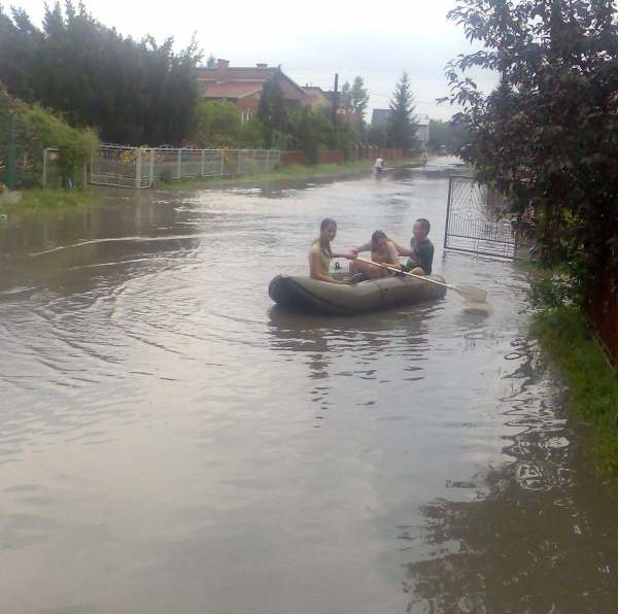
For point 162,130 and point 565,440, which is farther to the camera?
point 162,130

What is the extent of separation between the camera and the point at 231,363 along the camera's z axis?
29.8 feet

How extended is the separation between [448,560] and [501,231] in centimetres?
1343

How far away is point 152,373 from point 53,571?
3910 millimetres

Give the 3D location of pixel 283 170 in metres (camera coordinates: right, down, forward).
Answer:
(-1.40, -7.58, 50.78)

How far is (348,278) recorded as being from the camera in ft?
40.3

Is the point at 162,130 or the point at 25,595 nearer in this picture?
the point at 25,595

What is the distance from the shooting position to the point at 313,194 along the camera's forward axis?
36031 millimetres

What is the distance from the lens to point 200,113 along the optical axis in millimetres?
45625

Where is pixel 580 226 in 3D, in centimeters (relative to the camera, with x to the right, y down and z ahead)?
(222, -66, 748)

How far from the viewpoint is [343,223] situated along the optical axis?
24.5 metres

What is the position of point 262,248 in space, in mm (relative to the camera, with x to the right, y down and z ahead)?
(-925, -1148, 18031)

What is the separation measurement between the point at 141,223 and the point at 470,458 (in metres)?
17.1

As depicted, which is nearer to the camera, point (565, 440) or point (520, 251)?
point (565, 440)

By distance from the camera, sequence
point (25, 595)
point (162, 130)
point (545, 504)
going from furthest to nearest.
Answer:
point (162, 130)
point (545, 504)
point (25, 595)

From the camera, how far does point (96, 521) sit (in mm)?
5332

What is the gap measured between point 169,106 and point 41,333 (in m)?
30.6

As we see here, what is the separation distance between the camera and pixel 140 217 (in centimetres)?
2358

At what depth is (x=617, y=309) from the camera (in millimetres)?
7758

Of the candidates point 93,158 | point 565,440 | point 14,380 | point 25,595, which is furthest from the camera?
point 93,158

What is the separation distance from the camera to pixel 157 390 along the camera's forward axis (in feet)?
26.3

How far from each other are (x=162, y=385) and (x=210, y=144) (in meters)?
37.8

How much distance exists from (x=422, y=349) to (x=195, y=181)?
2833 cm
